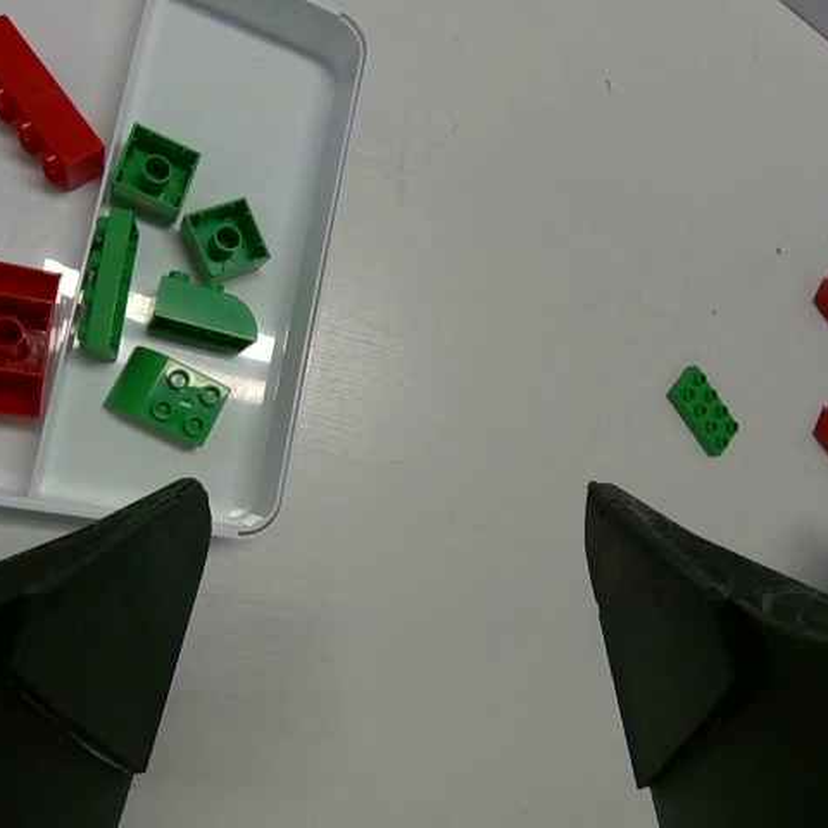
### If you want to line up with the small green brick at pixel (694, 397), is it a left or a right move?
right

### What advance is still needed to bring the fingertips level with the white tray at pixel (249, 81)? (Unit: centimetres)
28 centimetres

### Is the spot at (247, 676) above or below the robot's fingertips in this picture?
below

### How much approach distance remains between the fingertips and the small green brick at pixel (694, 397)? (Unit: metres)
0.24 metres

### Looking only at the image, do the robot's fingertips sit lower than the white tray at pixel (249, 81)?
yes

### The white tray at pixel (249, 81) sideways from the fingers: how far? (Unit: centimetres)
left 9 centimetres

